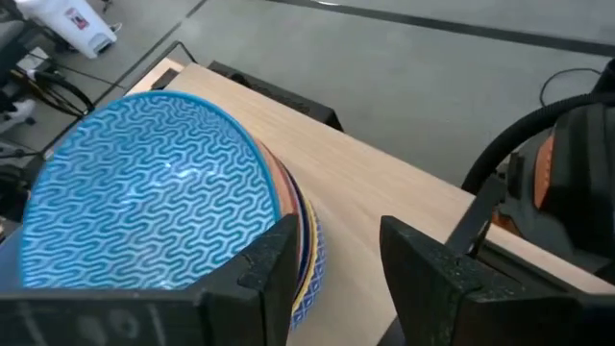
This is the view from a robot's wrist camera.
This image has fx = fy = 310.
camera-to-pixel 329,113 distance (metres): 0.89
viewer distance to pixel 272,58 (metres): 2.15
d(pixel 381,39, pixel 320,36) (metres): 0.44
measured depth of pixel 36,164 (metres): 0.64
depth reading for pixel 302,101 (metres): 0.95
